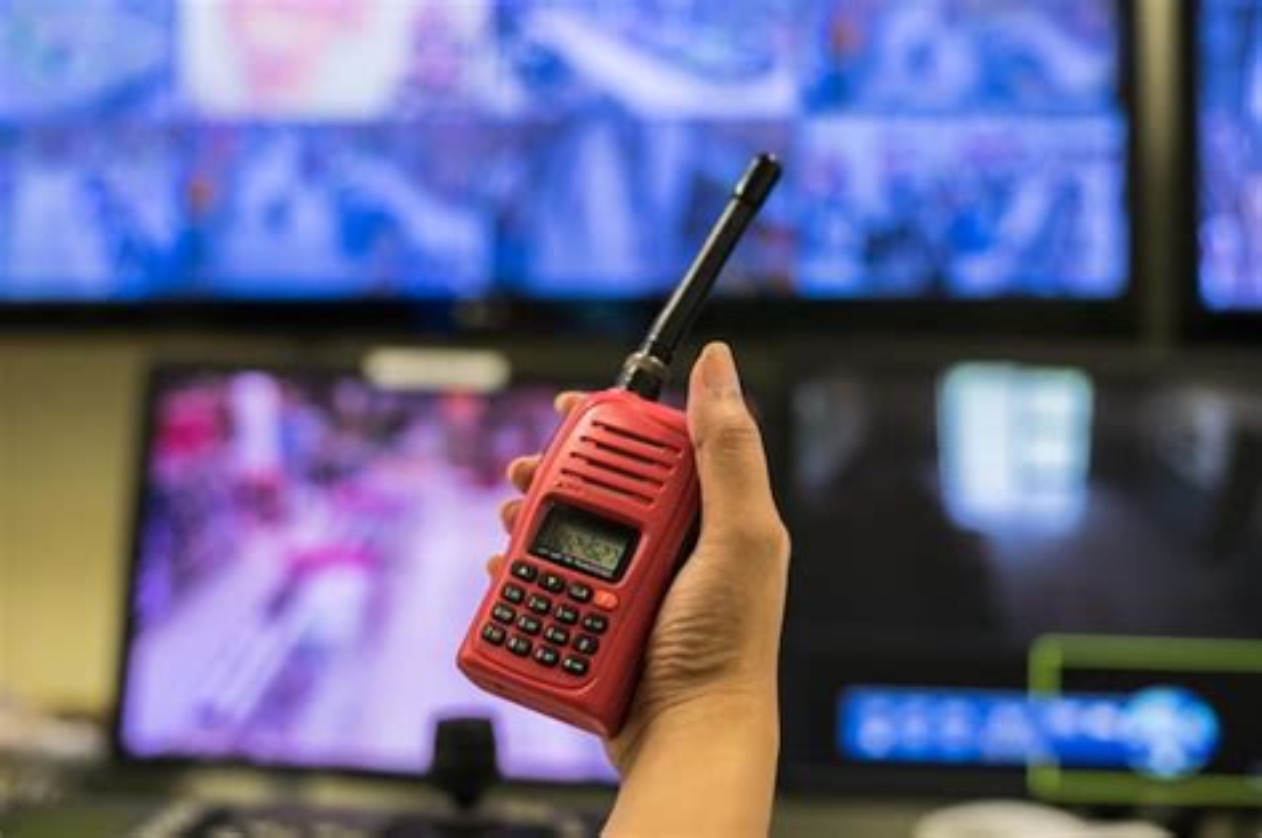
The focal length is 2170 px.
1. What's the distance from my viewpoint to pixel (x=91, y=38)?
1156 mm
2. How far from the camera would you say the walkie talkie antenna at (x=698, y=283) is?
793 mm
3. From the camera, how far is pixel (x=216, y=464)?
1081 mm
4. How far back from the lens is pixel (x=206, y=49)?
1144 mm
5. Tell me the distance from the viewpoint to pixel (x=174, y=671).
1059 mm
6. Pixel (x=206, y=49) from the walkie talkie antenna at (x=698, y=283), distance?
454 mm
7. Distance between pixel (x=216, y=464) and pixel (x=174, y=671) please
105 mm
